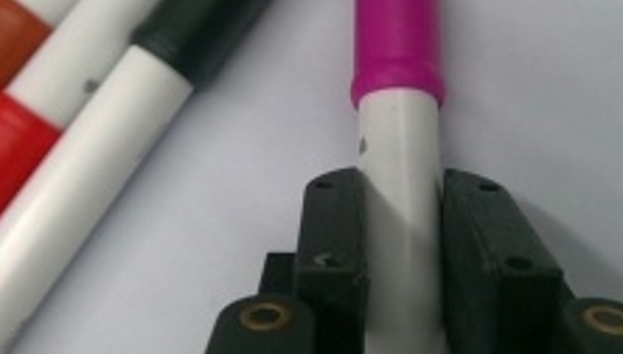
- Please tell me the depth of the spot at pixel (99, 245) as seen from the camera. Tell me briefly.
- The camera sees the spot at pixel (99, 245) at a depth of 12.5 centimeters.
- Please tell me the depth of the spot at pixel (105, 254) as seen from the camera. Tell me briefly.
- The camera sees the spot at pixel (105, 254) at a depth of 12.5 centimeters.
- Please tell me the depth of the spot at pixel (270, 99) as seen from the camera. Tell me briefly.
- The camera sees the spot at pixel (270, 99) at a depth of 12.7 centimeters.
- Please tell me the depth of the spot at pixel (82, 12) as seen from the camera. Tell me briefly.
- The camera sees the spot at pixel (82, 12) at a depth of 12.5 centimeters.
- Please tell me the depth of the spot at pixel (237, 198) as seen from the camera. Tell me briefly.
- The camera sees the spot at pixel (237, 198) at a depth of 12.3 centimeters.
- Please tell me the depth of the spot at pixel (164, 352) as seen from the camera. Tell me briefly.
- The camera sees the spot at pixel (164, 352) at a depth of 11.7 centimeters.
